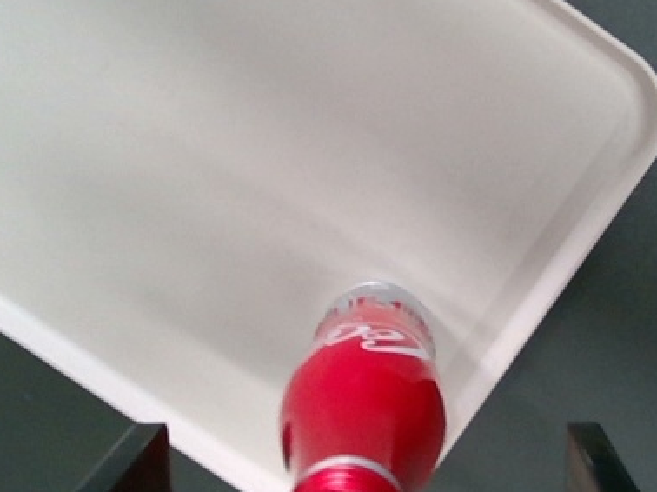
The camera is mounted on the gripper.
beige tray in view:
yes
